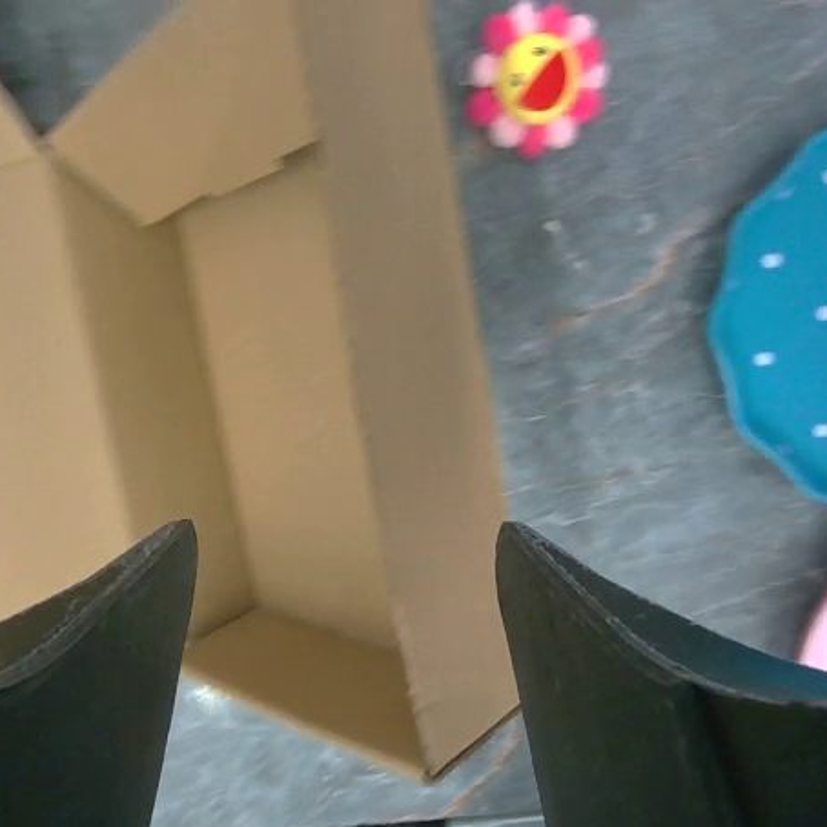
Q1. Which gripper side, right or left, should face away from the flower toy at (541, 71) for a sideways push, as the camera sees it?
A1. Left

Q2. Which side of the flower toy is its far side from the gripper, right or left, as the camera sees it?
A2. Right

